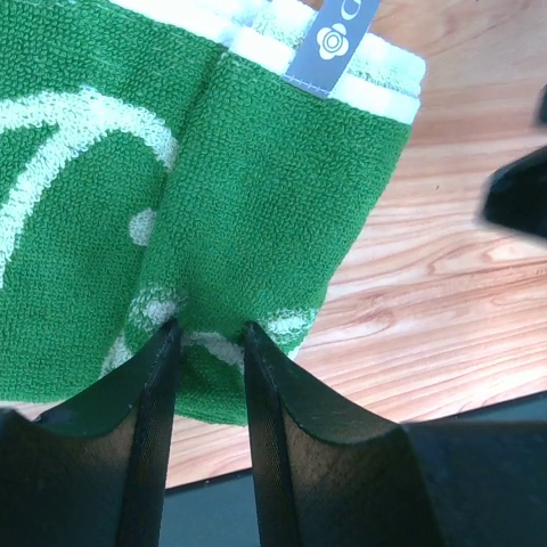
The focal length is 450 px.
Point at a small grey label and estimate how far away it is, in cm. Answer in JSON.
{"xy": [336, 33], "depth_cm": 10.6}
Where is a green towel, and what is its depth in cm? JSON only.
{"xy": [30, 225], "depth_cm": 11.8}
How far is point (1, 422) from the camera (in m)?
0.034
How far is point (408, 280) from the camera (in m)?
0.172
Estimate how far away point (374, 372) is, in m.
0.182
